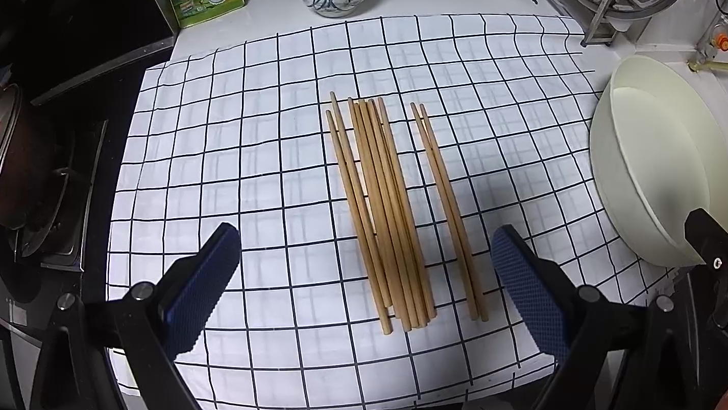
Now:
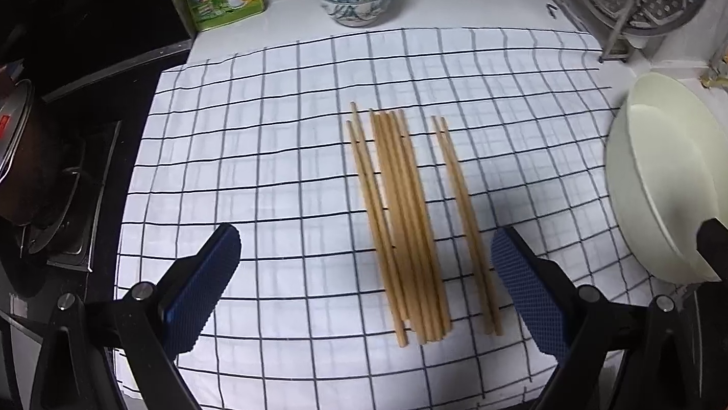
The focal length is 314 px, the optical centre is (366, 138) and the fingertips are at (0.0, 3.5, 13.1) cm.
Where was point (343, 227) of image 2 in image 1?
[325, 216]
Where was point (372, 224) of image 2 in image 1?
[353, 212]
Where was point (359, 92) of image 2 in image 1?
[338, 81]
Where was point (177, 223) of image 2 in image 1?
[163, 218]
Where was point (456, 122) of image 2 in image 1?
[435, 109]
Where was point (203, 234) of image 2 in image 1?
[189, 228]
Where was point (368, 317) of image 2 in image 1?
[352, 305]
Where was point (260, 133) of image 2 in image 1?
[241, 125]
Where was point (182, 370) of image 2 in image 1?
[179, 368]
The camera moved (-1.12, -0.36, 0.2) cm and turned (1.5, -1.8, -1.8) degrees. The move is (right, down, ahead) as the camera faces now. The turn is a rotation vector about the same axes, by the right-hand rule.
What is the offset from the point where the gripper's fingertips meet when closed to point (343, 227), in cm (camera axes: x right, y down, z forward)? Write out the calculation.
In image 1: (325, 216)
Lens distortion: too large to triangulate
Depth ~ 28.4 cm
Right of the camera ~ -2.1 cm
Down from the camera ~ 8.3 cm
Offset = (right, down, depth) - fingertips = (-2.1, 8.3, 28.4) - (0.0, 3.5, 13.1) = (-2.1, 4.8, 15.3) cm
Between the fingers? no
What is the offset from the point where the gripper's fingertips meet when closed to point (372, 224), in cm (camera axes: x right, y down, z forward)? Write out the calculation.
In image 1: (353, 212)
Lens distortion: small
With the camera's turn undone = (353, 212) rotated by (-1.5, 1.8, 1.8) degrees = (360, 220)
Disparity in x = 360 - 372 = -12 px
Pixels from centre = 360 - 366 = -6 px
Depth = (focal length * move right - pixels from centre * move ahead) / disparity = (314 * (-1.12) - (-6) * 0.2) / (-12) = (-351.68 - (-1.2)) / (-12) = -350.48 / (-12) = 29.2 cm
Right of the camera ~ 0.6 cm
Down from the camera ~ 8.2 cm
Offset = (right, down, depth) - fingertips = (0.6, 8.2, 29.2) - (0.0, 3.5, 13.1) = (0.6, 4.7, 16.1) cm
Between the fingers? no
